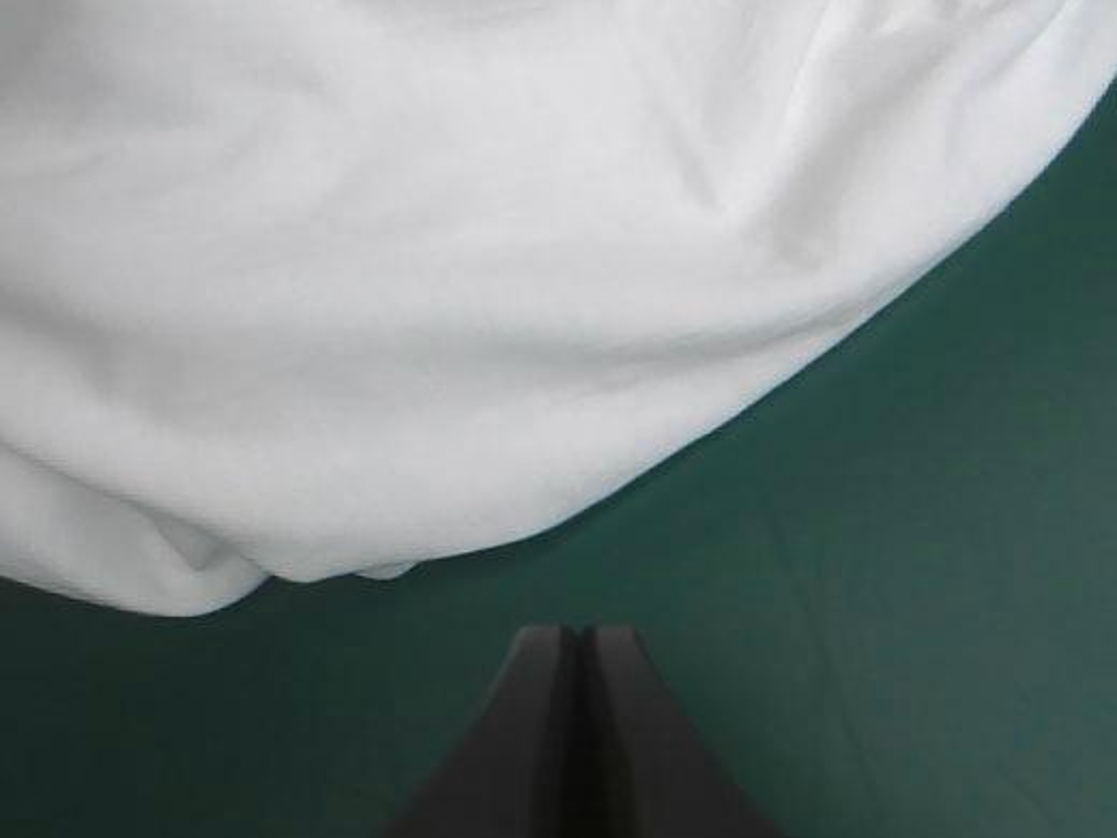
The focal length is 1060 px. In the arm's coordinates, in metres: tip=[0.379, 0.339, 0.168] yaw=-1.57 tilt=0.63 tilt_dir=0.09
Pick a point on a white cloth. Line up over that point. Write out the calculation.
White cloth: at (402, 340)
Where the gripper would land: (595, 709)
Offset right in the picture ≈ -0.037 m
Offset up in the picture ≈ 0.068 m
Picture right, in the arm's axes = (cos(yaw), sin(yaw)) = (cos(-1.57), sin(-1.57)) = (0.001, -1.000)
Picture up, in the arm's axes = (-sin(yaw), cos(yaw)) = (1.000, 0.001)
Move = offset right × picture right + offset up × picture up = -0.037 × (0.001, -1.000) + 0.068 × (1.000, 0.001) = (0.068, 0.037) m
New position = tip + move = (0.379, 0.339) + (0.068, 0.037) = (0.447, 0.376) m
Length of the move = √(0.068² + 0.037²) = 0.077 m
Lined up to begin with (within 0.02 m)? 0.077 ≥ 0.02, so no
